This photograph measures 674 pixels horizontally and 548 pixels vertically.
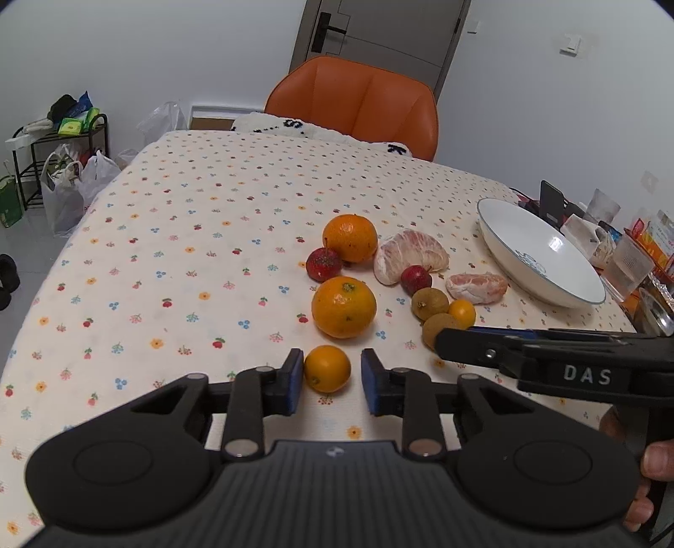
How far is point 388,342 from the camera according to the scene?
0.662ft

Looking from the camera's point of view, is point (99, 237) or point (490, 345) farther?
point (99, 237)

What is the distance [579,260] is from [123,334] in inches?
20.26

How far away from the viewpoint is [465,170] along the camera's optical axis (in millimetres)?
1423

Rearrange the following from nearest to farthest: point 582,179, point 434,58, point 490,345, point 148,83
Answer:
point 490,345, point 582,179, point 148,83, point 434,58

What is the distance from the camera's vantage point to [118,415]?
0.060 meters

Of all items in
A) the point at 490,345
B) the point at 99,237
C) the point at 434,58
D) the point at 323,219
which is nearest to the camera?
the point at 490,345

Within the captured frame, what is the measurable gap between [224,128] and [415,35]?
1174 millimetres

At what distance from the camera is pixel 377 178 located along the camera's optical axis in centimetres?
42.1

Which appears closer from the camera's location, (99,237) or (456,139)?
(99,237)

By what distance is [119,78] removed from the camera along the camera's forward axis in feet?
3.602

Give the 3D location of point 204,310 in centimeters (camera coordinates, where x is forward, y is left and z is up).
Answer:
(18.4, 8.1, -1.8)

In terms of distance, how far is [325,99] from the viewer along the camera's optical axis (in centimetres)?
77.2

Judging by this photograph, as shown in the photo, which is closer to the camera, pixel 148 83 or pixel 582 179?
pixel 582 179

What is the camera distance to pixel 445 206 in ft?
1.323

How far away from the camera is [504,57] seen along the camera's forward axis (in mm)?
1043

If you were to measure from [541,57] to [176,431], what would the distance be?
154.9cm

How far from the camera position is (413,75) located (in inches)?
58.15

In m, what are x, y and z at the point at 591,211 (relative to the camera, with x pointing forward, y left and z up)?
(0.510, -0.573, 0.156)

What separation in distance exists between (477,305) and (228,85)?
1.652 meters

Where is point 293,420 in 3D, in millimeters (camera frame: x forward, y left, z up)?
(147, 21, -70)

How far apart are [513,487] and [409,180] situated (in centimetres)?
45.9

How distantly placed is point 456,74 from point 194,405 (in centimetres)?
194.4
